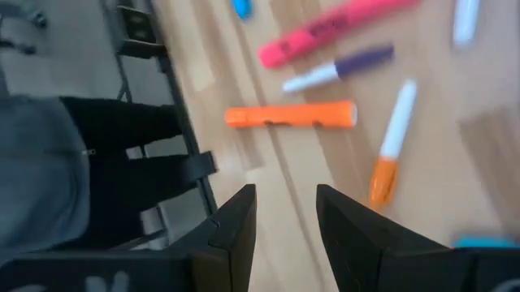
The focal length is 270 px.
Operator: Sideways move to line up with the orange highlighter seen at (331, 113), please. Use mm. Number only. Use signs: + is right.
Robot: 40
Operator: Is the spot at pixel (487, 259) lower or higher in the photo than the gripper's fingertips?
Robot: lower
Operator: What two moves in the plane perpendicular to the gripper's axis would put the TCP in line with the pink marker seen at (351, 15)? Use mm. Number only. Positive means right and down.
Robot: [48, -77]
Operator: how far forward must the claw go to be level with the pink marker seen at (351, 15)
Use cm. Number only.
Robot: 9.7
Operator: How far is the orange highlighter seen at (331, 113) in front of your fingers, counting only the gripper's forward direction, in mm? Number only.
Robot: 92
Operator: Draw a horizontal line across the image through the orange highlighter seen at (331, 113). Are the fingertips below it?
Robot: yes
